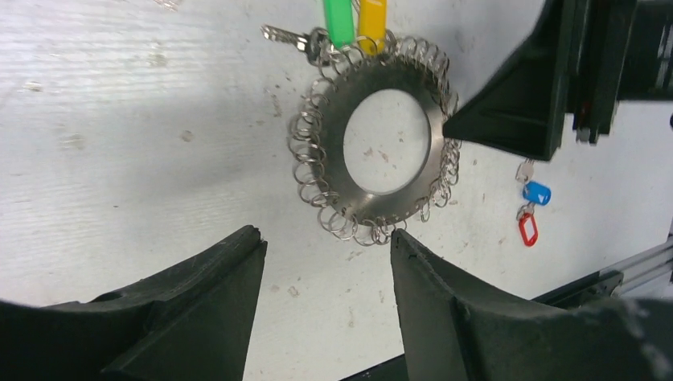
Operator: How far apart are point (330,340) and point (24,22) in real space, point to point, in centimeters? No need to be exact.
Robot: approximately 30 centimeters
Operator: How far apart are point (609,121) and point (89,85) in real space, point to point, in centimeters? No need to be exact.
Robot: approximately 29 centimeters
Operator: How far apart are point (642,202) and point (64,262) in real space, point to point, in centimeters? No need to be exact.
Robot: approximately 70 centimeters
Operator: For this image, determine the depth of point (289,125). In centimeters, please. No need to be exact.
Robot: approximately 25 centimeters
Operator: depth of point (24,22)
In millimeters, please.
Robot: approximately 174 millimeters
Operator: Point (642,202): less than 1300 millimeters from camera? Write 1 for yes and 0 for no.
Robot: 1
